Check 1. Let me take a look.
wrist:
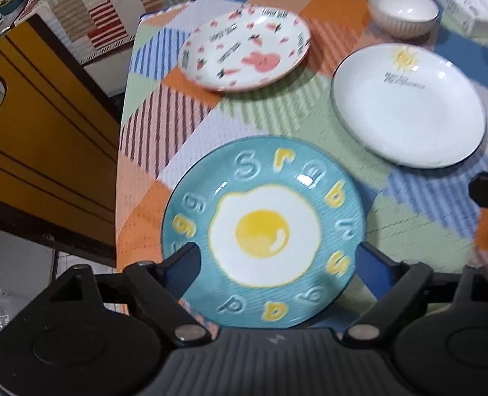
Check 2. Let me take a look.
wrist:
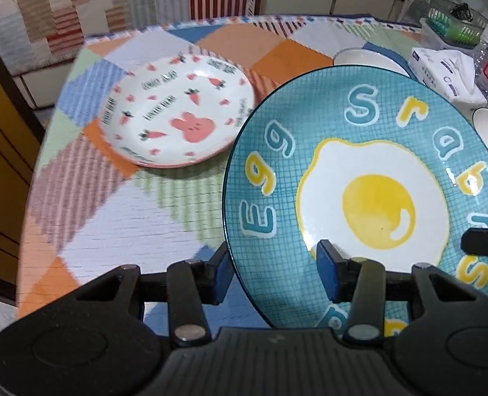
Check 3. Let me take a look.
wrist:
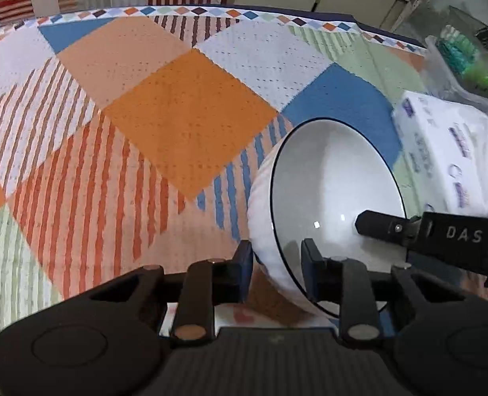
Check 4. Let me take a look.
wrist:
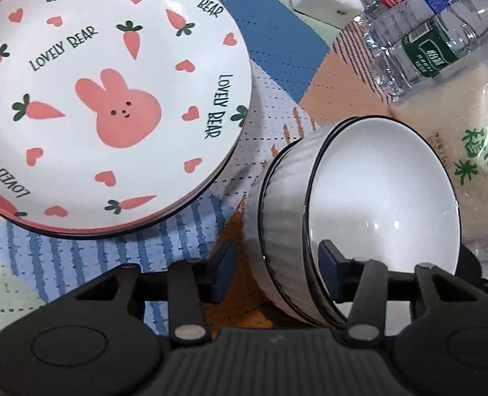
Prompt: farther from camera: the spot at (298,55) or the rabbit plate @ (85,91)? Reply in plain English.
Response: That would be the spot at (298,55).

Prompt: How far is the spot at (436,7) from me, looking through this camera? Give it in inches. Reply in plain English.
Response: It's about 10.1 inches away.

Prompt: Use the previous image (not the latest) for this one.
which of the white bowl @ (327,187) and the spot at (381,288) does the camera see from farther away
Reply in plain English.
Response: Looks like the white bowl @ (327,187).

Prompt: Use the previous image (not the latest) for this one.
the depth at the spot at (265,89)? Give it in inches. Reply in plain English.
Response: It's 11.1 inches away.

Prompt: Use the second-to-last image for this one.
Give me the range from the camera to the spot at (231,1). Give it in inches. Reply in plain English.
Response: Close to 37.3 inches.

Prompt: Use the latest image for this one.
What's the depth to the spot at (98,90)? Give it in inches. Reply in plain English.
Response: The spot at (98,90) sits about 6.1 inches away.

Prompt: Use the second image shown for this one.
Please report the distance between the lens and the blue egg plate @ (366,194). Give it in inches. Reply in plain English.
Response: Its depth is about 7.0 inches.

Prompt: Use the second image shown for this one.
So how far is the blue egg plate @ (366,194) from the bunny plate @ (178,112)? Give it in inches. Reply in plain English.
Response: Roughly 10.9 inches in a straight line.

